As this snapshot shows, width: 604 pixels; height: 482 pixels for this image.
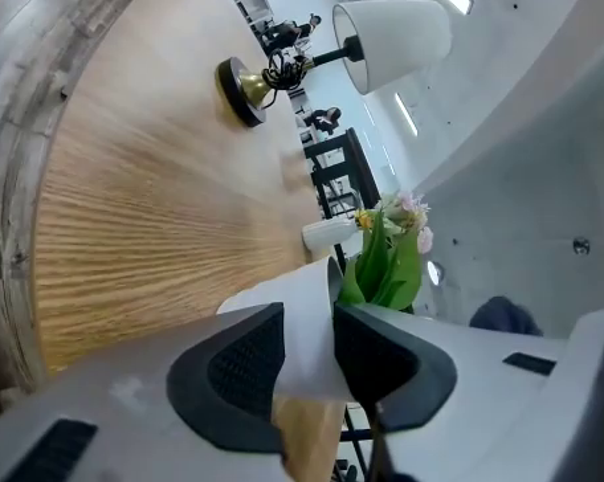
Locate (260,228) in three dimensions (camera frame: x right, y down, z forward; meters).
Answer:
(-0.057, -0.017, 0.271)

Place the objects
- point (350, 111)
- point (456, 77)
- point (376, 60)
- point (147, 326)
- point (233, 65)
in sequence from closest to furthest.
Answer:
point (147, 326) < point (376, 60) < point (233, 65) < point (456, 77) < point (350, 111)

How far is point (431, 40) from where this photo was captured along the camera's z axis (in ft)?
0.574

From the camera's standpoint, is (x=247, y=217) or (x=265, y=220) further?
(x=265, y=220)

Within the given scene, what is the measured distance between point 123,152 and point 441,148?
18.013 ft

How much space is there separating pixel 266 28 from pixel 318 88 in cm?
210.9

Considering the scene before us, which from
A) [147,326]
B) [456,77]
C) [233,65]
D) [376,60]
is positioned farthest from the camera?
[456,77]

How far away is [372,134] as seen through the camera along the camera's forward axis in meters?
4.669

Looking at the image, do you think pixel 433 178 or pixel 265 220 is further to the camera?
pixel 433 178

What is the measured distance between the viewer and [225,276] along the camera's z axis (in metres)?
0.179

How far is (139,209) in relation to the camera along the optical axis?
0.105m

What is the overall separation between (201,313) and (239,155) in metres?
0.209

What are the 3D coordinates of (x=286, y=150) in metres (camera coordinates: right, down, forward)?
(-0.046, -0.265, 0.545)

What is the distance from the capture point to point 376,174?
4.859 m

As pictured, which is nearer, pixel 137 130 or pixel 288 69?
pixel 137 130

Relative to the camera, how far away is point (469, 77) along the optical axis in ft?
6.512

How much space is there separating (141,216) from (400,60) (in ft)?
1.208

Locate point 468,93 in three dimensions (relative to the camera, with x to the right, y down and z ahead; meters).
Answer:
(2.902, -2.406, 2.228)

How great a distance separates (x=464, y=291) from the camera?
4.459 meters

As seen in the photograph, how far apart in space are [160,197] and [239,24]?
0.650m

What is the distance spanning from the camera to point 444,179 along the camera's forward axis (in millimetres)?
2082

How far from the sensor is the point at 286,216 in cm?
39.6

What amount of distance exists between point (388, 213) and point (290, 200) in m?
0.230
